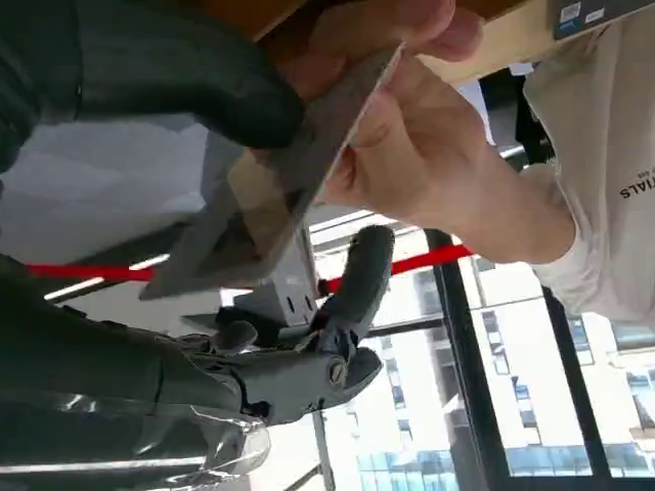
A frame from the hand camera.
What's the distance from my viewpoint to point x=194, y=189? (in cm) Tell me briefly. Answer: The depth is 295 cm.
What's the extra depth of point x=99, y=300 beyond point x=490, y=89? (in cm) Tell me briefly. Answer: Point x=99, y=300 is farther by 307 cm.
what is distance of point x=443, y=366 to the camera
(in cm) Tell me briefly. Answer: Approximately 386 cm.
what depth is point x=406, y=337 at
(in cm) Tell me briefly. Answer: Maybe 402 cm.
Please tell me the depth of point x=102, y=287 as seen from the camera. (in cm) Tell me briefly. Answer: Looks like 390 cm.
Measure point x=194, y=189 to point x=406, y=337, straight line. (in cm) Tell me briefly. Answer: approx 227 cm
depth of point x=274, y=293
(in cm) Tell me briefly. Answer: Its depth is about 128 cm.
